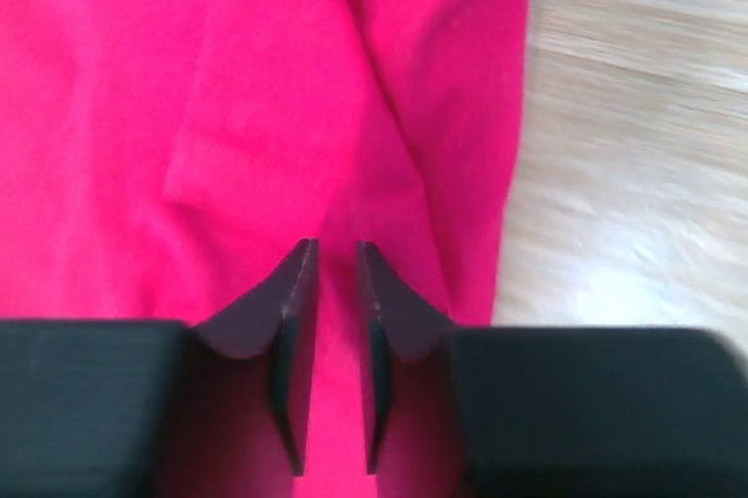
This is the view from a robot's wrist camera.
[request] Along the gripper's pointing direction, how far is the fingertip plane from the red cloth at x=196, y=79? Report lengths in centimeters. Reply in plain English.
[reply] Looking down the gripper's axis, the fingertips are behind the red cloth at x=196, y=79 by 6.0 centimeters.
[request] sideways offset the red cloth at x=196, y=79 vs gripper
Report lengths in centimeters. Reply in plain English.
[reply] The side-to-side move that centers the gripper on the red cloth at x=196, y=79 is 4.9 centimeters to the left.
